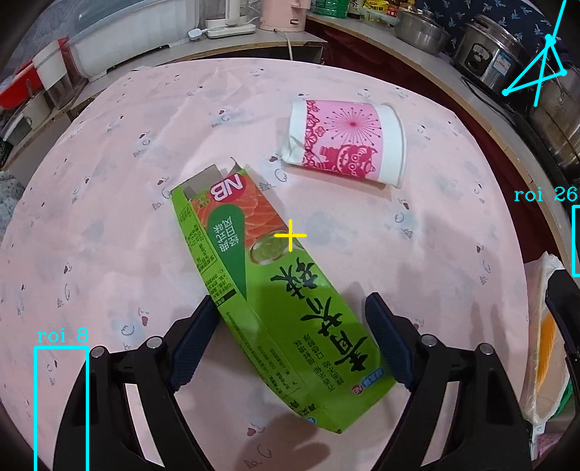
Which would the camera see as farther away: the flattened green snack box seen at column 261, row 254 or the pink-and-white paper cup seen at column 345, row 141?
the pink-and-white paper cup
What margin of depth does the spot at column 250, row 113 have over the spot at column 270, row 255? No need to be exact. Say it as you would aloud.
eight centimetres
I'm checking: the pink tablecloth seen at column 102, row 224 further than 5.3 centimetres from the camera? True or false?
true
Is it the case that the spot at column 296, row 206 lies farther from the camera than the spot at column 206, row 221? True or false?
true
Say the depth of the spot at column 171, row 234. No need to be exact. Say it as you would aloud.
thirteen centimetres
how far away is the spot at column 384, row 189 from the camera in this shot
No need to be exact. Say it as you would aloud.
sixteen centimetres
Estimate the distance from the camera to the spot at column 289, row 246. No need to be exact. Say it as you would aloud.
eleven centimetres
